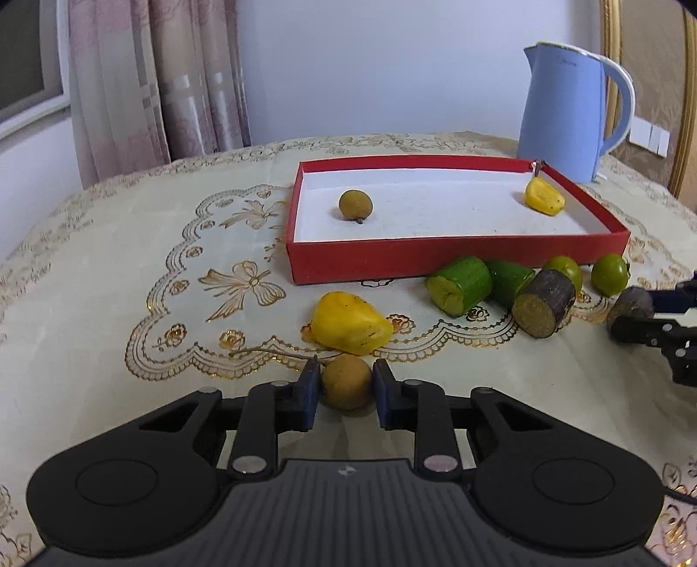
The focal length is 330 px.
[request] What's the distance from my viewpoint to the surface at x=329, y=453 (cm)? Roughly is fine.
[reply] approx. 14 cm
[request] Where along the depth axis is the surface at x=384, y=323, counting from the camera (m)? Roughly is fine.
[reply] approx. 0.18 m
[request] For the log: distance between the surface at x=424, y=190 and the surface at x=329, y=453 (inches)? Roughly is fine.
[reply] approx. 12 in
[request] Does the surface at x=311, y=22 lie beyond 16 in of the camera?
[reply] yes
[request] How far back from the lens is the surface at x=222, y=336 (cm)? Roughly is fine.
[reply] approx. 20 cm
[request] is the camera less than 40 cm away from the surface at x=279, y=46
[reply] no
